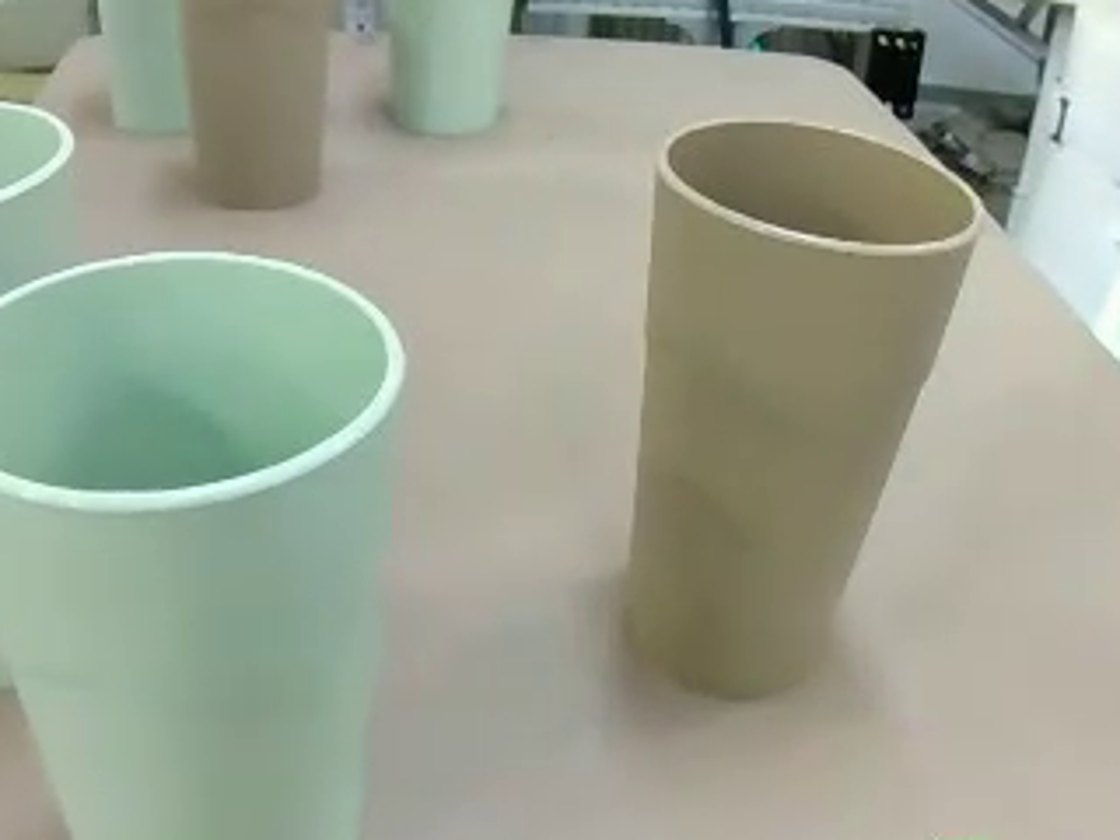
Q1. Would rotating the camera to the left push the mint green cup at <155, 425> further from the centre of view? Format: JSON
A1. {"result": "no"}

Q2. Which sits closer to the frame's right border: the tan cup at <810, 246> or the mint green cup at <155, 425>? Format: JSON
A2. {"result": "the tan cup"}

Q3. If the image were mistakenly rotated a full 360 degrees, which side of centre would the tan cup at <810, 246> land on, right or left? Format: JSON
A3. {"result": "right"}

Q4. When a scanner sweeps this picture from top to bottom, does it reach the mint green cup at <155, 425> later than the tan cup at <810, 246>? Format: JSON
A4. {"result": "yes"}

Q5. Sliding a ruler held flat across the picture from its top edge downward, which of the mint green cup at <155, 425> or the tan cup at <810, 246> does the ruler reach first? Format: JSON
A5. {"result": "the tan cup"}

